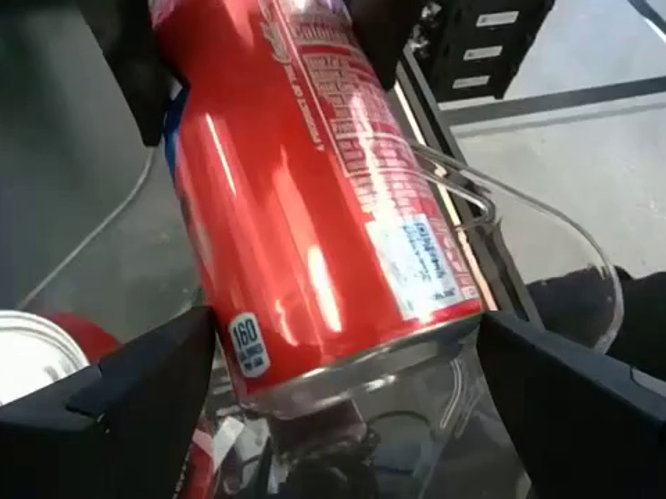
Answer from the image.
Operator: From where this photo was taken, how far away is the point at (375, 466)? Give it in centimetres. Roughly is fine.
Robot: 21 cm.
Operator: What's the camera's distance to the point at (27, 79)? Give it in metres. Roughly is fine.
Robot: 0.32 m.
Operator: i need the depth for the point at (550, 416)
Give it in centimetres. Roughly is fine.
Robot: 8 cm.
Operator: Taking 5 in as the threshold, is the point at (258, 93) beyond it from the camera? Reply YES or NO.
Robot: NO.
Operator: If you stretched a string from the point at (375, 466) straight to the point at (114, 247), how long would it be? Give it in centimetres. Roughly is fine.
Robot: 18 cm.
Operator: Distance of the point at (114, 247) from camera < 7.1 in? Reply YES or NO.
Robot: NO.
